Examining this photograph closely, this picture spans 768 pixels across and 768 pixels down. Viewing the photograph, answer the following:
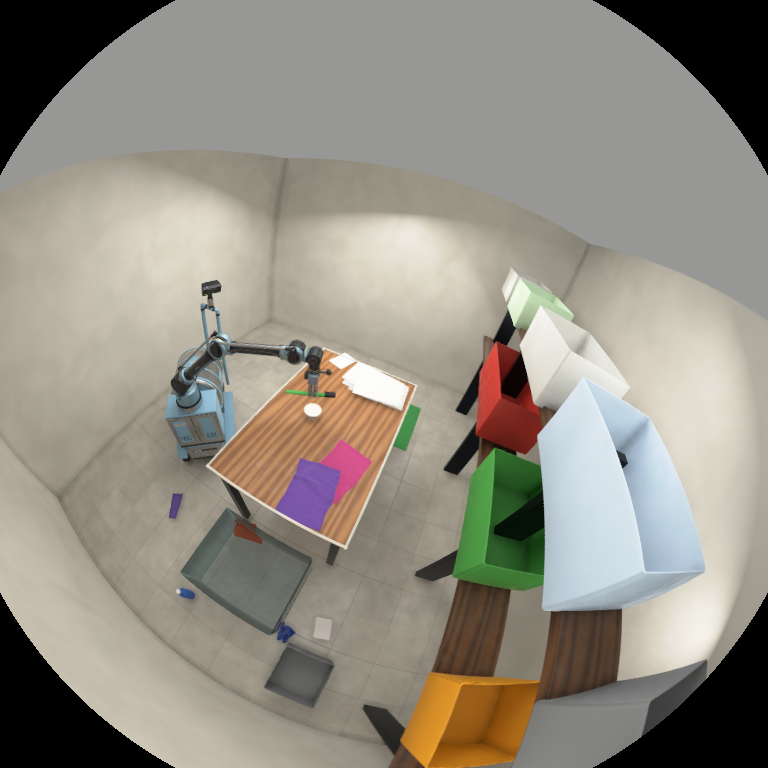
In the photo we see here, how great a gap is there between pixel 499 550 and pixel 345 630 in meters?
1.190

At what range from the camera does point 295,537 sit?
5.210ft

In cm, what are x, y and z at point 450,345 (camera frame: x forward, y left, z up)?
(301.2, -78.2, 45.3)

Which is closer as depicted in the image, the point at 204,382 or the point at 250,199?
the point at 204,382

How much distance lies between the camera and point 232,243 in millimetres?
2299

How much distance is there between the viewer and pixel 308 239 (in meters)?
2.795

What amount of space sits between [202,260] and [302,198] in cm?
137.9

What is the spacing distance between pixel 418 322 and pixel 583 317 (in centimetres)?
180.2

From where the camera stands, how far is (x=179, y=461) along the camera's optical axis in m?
1.702

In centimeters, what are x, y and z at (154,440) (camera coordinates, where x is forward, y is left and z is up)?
(173.5, 211.0, -51.9)

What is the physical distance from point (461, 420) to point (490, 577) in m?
2.357

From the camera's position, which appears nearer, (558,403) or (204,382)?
(558,403)

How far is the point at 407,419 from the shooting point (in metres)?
2.760

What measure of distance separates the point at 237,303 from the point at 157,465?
2.125 metres

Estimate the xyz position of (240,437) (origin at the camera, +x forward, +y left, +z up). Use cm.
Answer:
(129.6, 79.8, -29.7)

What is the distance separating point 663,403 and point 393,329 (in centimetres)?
279.6

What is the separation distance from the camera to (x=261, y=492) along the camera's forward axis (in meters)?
1.103

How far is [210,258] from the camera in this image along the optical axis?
6.933 feet

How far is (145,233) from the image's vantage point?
1.260 m

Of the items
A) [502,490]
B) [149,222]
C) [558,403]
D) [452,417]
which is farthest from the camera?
[452,417]

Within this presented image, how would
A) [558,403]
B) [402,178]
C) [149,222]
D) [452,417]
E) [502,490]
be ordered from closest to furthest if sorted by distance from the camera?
[558,403]
[502,490]
[149,222]
[402,178]
[452,417]

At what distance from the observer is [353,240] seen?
8.718 feet

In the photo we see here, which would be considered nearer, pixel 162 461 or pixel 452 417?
pixel 162 461
